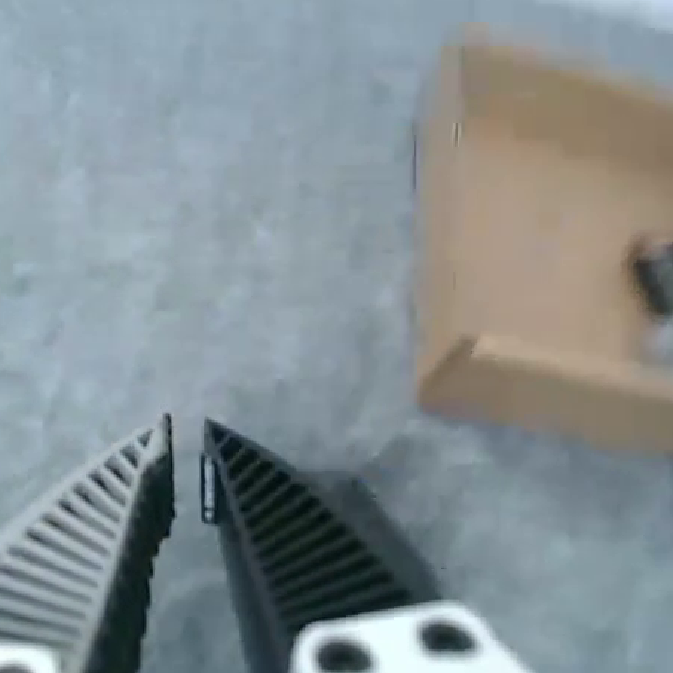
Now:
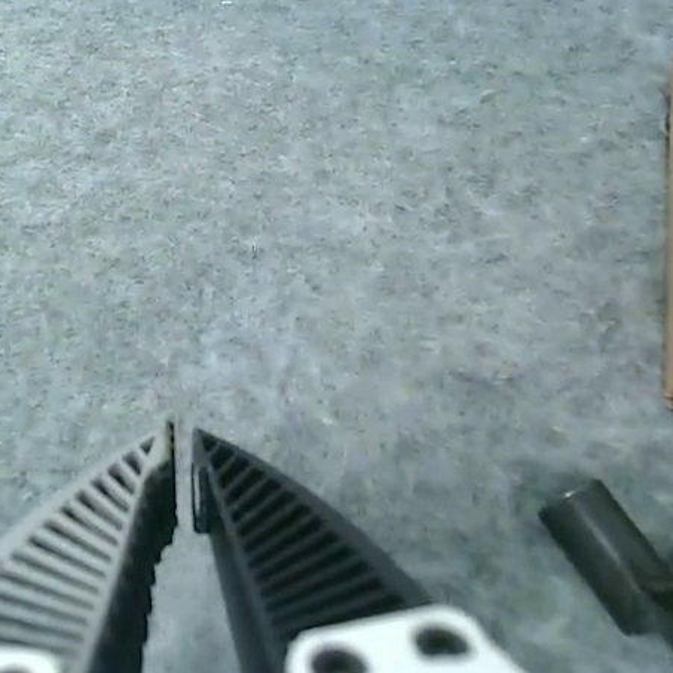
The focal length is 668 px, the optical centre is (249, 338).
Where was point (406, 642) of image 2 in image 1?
on the gripper
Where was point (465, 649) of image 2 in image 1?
on the gripper
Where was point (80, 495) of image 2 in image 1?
on the gripper
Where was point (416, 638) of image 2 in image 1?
on the gripper
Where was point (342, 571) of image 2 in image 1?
on the gripper
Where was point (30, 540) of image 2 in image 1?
on the gripper
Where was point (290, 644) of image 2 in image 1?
on the gripper
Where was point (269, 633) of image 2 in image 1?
on the gripper
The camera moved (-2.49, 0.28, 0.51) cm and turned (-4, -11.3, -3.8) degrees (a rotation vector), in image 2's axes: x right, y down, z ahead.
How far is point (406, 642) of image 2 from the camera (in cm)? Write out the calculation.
In image 1: it moves with the camera, so can't triangulate
Estimated depth ~ 7.4 cm
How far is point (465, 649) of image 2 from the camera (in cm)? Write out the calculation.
In image 1: it moves with the camera, so can't triangulate
Estimated depth ~ 7.5 cm
